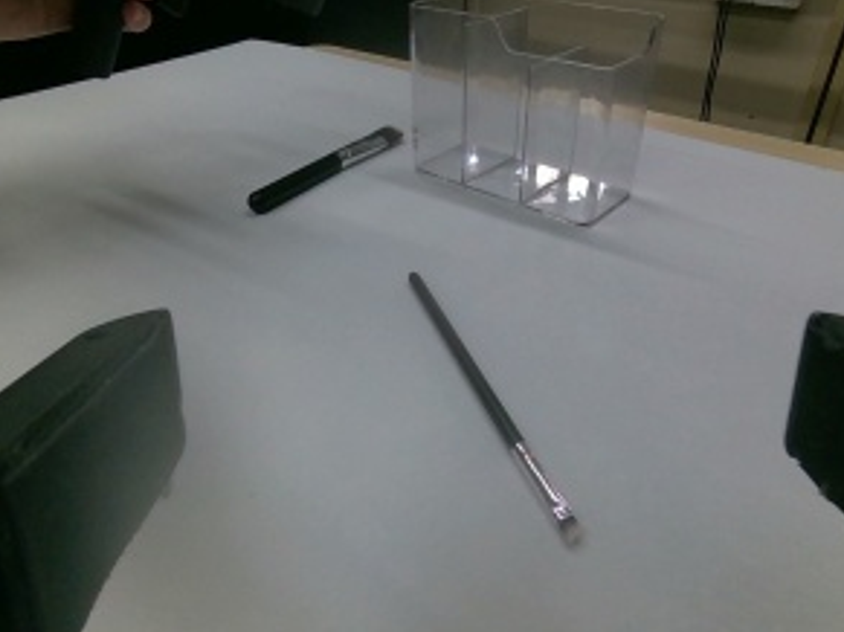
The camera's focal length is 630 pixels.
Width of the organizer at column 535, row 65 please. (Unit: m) 0.130m
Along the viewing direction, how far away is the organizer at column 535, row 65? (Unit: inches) 12.3in
